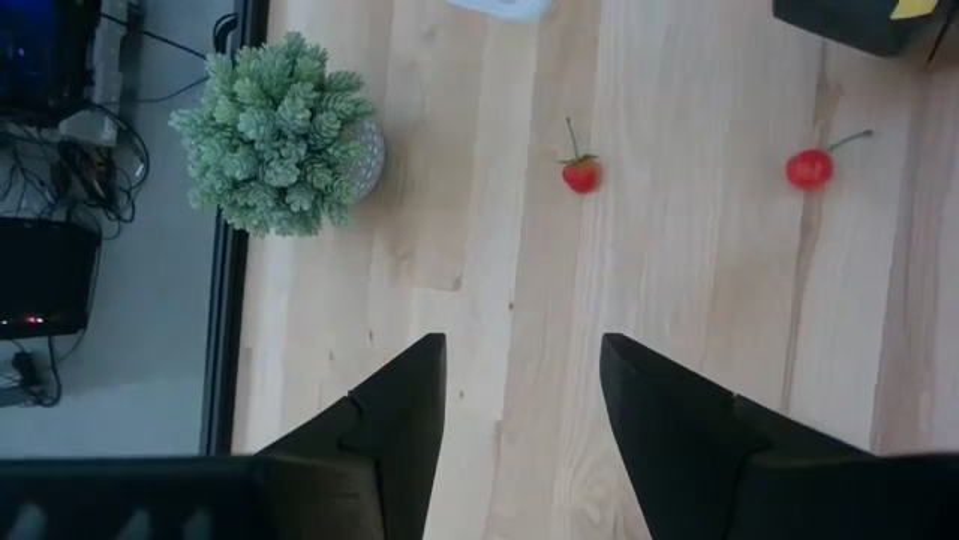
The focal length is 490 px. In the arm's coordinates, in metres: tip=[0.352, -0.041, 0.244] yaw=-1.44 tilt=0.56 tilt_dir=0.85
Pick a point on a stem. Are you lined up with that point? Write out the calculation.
Stem: pixel (863, 134)
Spot straight below the gripper: (636, 321)
Offset right in the image ~ 0.135 m
Offset up in the image ~ 0.115 m
Image right, in the arm's axes = (cos(yaw), sin(yaw)) = (cos(-1.44), sin(-1.44)) = (0.130, -0.991)
Image up, in the arm's axes = (-sin(yaw), cos(yaw)) = (0.991, 0.130)
Move = offset right * image right + offset up * image up = 0.135 * (0.130, -0.991) + 0.115 * (0.991, 0.130) = (0.132, -0.119) m
New position = tip + move = (0.352, -0.041) + (0.132, -0.119) = (0.484, -0.160) m
Distance to move = sqrt(0.132**2 + (-0.119)**2) = 0.178 m
Lined up (within 0.02 m)? 0.178 >= 0.02, so no
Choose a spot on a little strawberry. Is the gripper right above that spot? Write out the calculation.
Little strawberry: pixel (585, 170)
Spot straight below the gripper: (636, 321)
Offset right in the image ~ -0.033 m
Offset up in the image ~ 0.109 m
Image right, in the arm's axes = (cos(yaw), sin(yaw)) = (cos(-1.44), sin(-1.44)) = (0.130, -0.991)
Image up, in the arm's axes = (-sin(yaw), cos(yaw)) = (0.991, 0.130)
Move = offset right * image right + offset up * image up = -0.033 * (0.130, -0.991) + 0.109 * (0.991, 0.130) = (0.104, 0.047) m
New position = tip + move = (0.352, -0.041) + (0.104, 0.047) = (0.456, 0.006) m
Distance to move = sqrt(0.104**2 + 0.047**2) = 0.114 m
Lined up (within 0.02 m)? 0.114 >= 0.02, so no
